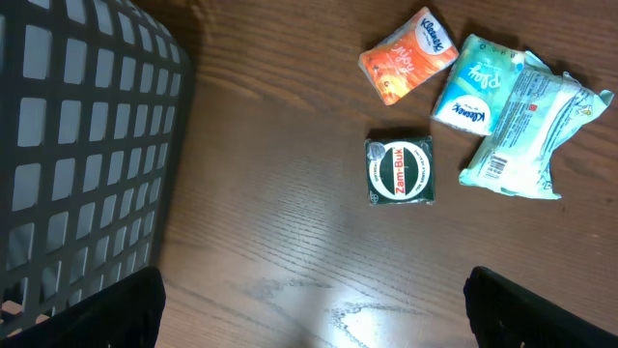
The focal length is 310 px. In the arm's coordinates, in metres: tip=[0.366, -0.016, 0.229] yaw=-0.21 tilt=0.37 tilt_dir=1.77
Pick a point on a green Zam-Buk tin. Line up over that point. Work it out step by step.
Green Zam-Buk tin: pixel (400, 159)
Where the gripper would land: (345, 179)
Gap right in the picture ≈ 0.052 m
Gap up in the picture ≈ 0.024 m
Picture right, in the arm's axes = (cos(yaw), sin(yaw)) = (cos(-0.21), sin(-0.21)) = (0.978, -0.208)
Picture up, in the arm's axes = (-sin(yaw), cos(yaw)) = (0.208, 0.978)
Move = gap right × picture right + gap up × picture up = 0.052 × (0.978, -0.208) + 0.024 × (0.208, 0.978) = (0.056, 0.013) m
New position = tip + move = (0.366, -0.016) + (0.056, 0.013) = (0.422, -0.003) m
Distance to move = √(0.056² + 0.013²) = 0.057 m
Lined up before moving (within 0.02 m)? 0.057 ≥ 0.02, so no
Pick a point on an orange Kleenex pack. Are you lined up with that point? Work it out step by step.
Orange Kleenex pack: pixel (417, 51)
Where the gripper would land: (345, 179)
Gap right in the picture ≈ 0.061 m
Gap up in the picture ≈ 0.118 m
Picture right, in the arm's axes = (cos(yaw), sin(yaw)) = (cos(-0.21), sin(-0.21)) = (0.978, -0.208)
Picture up, in the arm's axes = (-sin(yaw), cos(yaw)) = (0.208, 0.978)
Move = gap right × picture right + gap up × picture up = 0.061 × (0.978, -0.208) + 0.118 × (0.208, 0.978) = (0.084, 0.103) m
New position = tip + move = (0.366, -0.016) + (0.084, 0.103) = (0.450, 0.087) m
Distance to move = √(0.084² + 0.103²) = 0.133 m
Lined up (within 0.02 m)? 0.133 ≥ 0.02, so no
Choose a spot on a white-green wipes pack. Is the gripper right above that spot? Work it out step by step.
White-green wipes pack: pixel (550, 106)
Where the gripper would land: (345, 179)
Gap right in the picture ≈ 0.168 m
Gap up in the picture ≈ 0.072 m
Picture right, in the arm's axes = (cos(yaw), sin(yaw)) = (cos(-0.21), sin(-0.21)) = (0.978, -0.208)
Picture up, in the arm's axes = (-sin(yaw), cos(yaw)) = (0.208, 0.978)
Move = gap right × picture right + gap up × picture up = 0.168 × (0.978, -0.208) + 0.072 × (0.208, 0.978) = (0.179, 0.035) m
New position = tip + move = (0.366, -0.016) + (0.179, 0.035) = (0.545, 0.019) m
Distance to move = √(0.179² + 0.035²) = 0.182 m
Lined up (within 0.02 m)? 0.182 ≥ 0.02, so no
